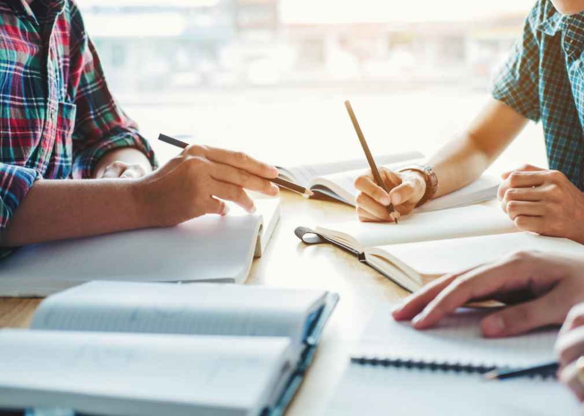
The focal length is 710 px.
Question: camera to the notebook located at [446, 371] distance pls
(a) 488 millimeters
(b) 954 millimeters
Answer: a

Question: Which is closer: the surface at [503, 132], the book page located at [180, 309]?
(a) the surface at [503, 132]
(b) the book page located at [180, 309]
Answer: b

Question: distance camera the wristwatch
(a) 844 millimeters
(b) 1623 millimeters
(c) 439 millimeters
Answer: a

